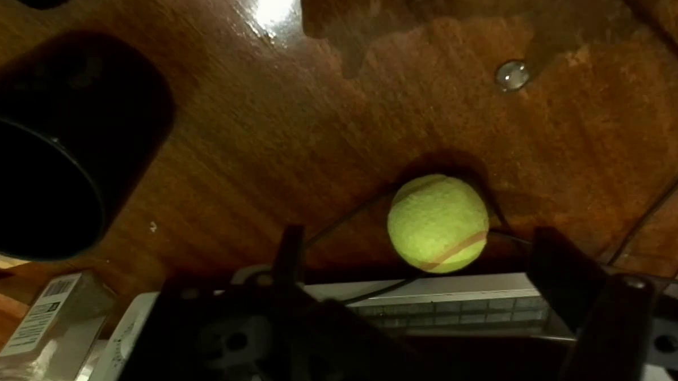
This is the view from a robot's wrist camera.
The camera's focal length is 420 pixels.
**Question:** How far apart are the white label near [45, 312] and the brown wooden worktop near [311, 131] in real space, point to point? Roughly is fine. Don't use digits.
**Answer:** Twenty-five centimetres.

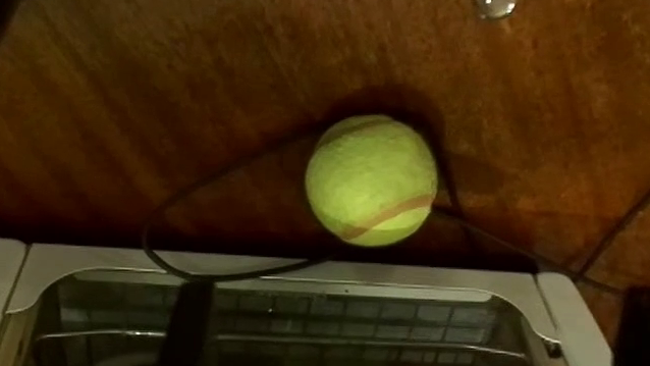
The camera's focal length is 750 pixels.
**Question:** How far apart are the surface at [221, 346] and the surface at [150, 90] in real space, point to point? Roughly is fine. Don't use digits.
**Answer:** Fourteen centimetres.

